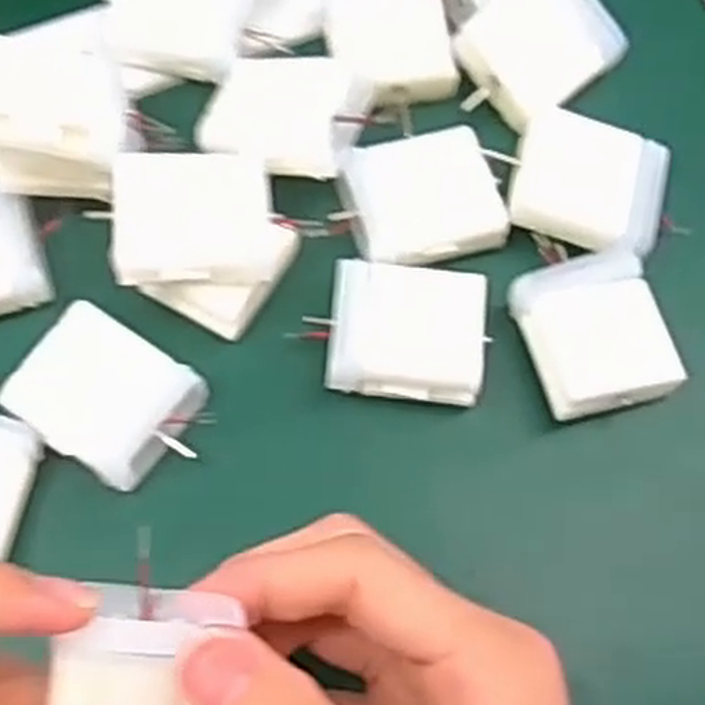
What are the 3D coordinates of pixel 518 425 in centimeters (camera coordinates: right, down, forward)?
(5.3, 2.4, 35.0)

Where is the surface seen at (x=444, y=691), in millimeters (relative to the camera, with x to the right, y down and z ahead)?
(21, 78, 242)

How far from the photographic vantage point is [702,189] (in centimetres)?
38.5

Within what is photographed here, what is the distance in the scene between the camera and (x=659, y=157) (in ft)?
1.221

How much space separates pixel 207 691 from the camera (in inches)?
8.64

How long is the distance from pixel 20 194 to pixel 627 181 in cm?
20.0

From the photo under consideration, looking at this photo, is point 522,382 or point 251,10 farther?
point 251,10

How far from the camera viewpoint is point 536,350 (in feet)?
1.145

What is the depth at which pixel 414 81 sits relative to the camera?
0.387 meters

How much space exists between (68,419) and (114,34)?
5.66 inches

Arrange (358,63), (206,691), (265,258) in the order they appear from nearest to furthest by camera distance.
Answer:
(206,691) < (265,258) < (358,63)

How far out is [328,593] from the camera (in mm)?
250

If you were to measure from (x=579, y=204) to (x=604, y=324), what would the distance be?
0.043 meters

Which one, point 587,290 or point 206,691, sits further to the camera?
point 587,290

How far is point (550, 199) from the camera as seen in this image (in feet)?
1.202

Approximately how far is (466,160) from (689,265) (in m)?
0.083

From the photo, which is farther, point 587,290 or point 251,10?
point 251,10

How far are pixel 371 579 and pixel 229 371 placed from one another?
0.119 meters

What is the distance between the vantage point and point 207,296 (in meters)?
0.344

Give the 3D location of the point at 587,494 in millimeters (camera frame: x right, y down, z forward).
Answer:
(76, 47, 351)

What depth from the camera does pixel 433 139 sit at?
14.78 inches

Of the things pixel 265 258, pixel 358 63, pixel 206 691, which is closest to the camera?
pixel 206 691

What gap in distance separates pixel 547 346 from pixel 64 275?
16.1 cm
